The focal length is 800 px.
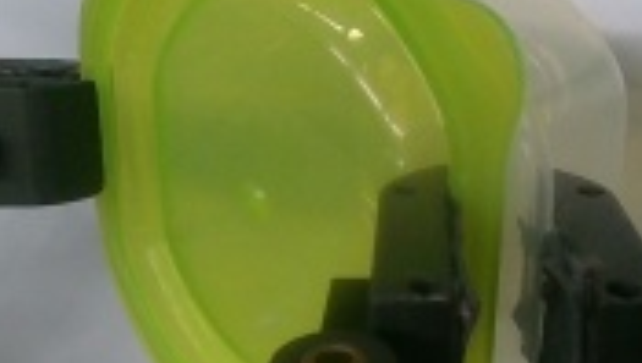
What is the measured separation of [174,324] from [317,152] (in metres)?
0.060

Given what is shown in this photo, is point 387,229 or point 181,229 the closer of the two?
point 387,229

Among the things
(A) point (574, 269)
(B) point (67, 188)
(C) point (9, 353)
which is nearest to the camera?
(A) point (574, 269)

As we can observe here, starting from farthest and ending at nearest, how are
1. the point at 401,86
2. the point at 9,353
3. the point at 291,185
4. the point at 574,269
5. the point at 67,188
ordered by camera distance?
the point at 9,353
the point at 67,188
the point at 291,185
the point at 401,86
the point at 574,269

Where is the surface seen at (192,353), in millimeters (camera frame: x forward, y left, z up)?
(162, 25, -35)

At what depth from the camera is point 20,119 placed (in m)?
0.144

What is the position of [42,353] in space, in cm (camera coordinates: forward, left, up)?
(27.0, 9.0, -5.7)

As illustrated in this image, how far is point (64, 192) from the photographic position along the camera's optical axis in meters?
0.150

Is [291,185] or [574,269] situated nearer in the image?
[574,269]

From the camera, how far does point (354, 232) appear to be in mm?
122

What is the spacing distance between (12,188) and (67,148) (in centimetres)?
1.2

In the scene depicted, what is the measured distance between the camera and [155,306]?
16.6 cm

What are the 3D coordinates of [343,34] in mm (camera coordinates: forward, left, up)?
(115, -3, 21)

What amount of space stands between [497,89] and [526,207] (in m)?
0.015

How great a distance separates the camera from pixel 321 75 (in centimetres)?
12.0

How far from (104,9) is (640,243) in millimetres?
109

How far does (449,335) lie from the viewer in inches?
3.05

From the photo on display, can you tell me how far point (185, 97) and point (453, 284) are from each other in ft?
0.266

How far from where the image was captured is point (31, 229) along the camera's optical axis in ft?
0.986

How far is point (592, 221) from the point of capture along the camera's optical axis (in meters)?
0.091

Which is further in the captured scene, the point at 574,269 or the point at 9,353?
the point at 9,353

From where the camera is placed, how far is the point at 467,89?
9.4 centimetres
